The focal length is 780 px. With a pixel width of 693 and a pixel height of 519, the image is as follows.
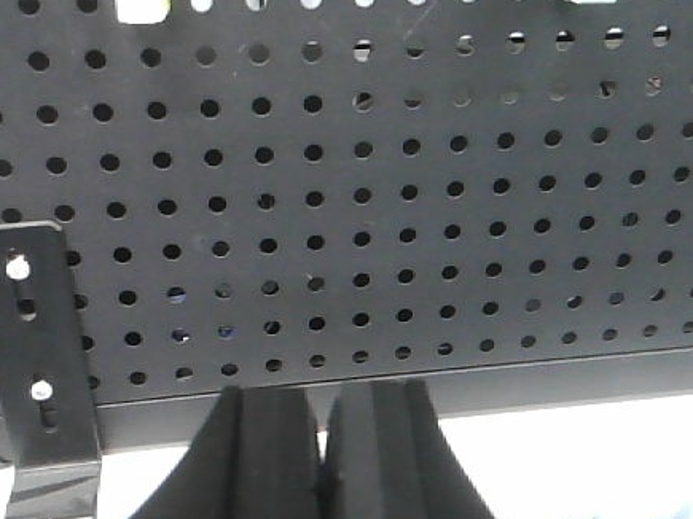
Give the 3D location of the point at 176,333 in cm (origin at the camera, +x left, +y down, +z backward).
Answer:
(6.0, 2.6, -27.5)

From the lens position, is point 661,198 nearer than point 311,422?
No

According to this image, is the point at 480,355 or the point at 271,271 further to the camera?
the point at 480,355

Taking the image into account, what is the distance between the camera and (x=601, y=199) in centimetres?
27.6

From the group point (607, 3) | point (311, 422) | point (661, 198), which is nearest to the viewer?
point (311, 422)

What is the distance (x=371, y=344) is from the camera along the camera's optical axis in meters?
0.286

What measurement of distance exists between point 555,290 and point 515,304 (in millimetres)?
15

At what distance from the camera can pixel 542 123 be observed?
0.261 metres

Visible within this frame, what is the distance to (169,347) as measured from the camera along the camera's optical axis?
0.272m

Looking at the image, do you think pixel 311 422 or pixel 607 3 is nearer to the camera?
pixel 311 422

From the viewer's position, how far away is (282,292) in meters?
0.270

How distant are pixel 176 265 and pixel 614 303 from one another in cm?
16.2

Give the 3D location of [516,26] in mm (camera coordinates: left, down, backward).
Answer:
(-53, -72, -245)

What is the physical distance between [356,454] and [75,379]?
199mm

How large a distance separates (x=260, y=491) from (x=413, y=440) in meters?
0.020

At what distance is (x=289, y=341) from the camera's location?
0.915 ft

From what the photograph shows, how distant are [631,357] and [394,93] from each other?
14.3cm

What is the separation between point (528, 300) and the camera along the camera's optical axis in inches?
11.37

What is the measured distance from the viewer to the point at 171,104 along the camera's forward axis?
0.775ft

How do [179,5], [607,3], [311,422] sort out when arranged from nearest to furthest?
[311,422]
[179,5]
[607,3]

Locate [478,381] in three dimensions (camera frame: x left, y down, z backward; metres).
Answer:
(-0.050, 0.046, -0.300)

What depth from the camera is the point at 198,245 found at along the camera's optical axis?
10.14 inches

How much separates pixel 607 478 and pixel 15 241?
0.739ft
